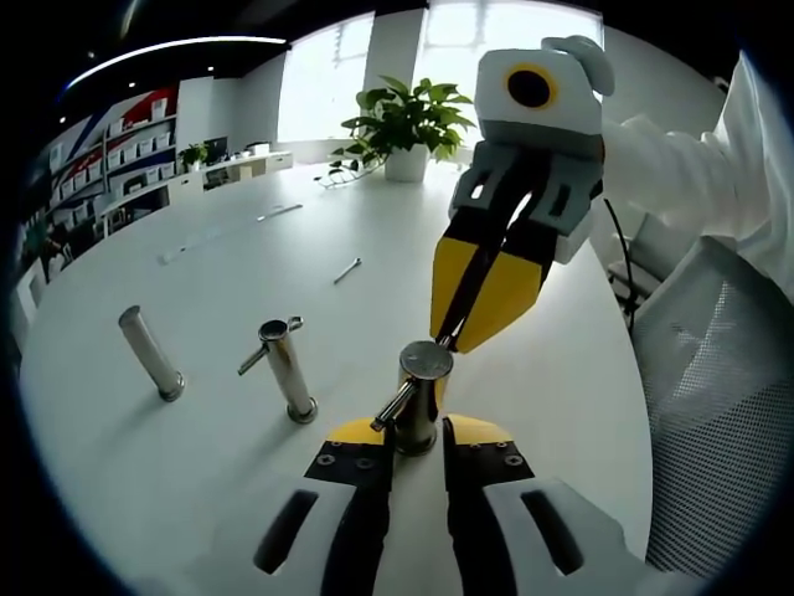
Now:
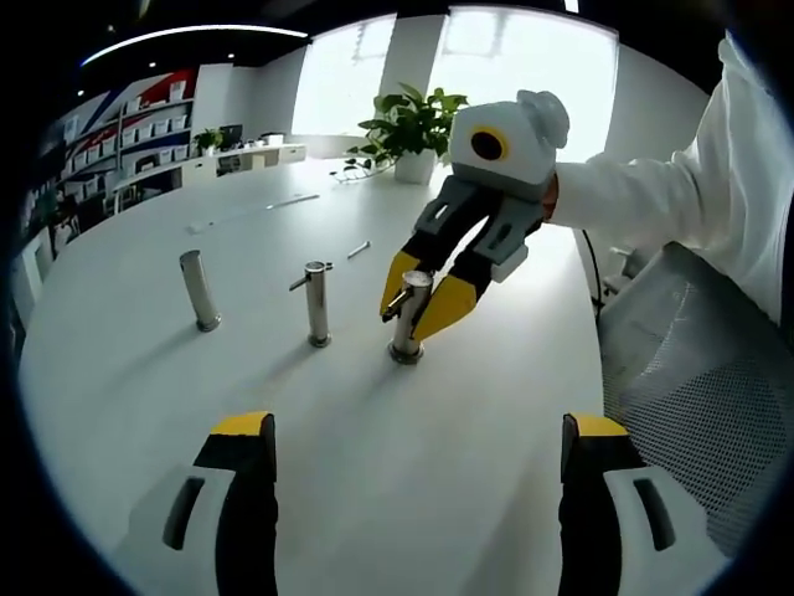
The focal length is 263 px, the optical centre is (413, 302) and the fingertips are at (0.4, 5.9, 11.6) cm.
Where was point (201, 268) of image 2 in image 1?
[144, 327]
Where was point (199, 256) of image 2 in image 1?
[140, 313]
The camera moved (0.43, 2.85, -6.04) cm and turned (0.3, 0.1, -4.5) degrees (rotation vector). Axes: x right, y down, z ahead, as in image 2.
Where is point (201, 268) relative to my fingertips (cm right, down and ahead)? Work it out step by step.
In image 1: (144, 327)
Lens distortion: too large to triangulate
Estimated depth ≈ 15.0 cm
Right of the camera ≈ -16.1 cm
Down from the camera ≈ -2.6 cm
Offset = (right, down, depth) - fingertips = (-16.1, -2.6, 15.0) - (0.4, 5.9, 11.6) = (-16.5, -8.5, 3.4) cm
Between the fingers? no
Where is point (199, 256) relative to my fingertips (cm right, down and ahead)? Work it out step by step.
In image 1: (140, 313)
Lens distortion: too large to triangulate
Estimated depth ≈ 14.6 cm
Right of the camera ≈ -16.0 cm
Down from the camera ≈ -3.5 cm
Offset = (right, down, depth) - fingertips = (-16.0, -3.5, 14.6) - (0.4, 5.9, 11.6) = (-16.4, -9.4, 3.0) cm
Between the fingers? no
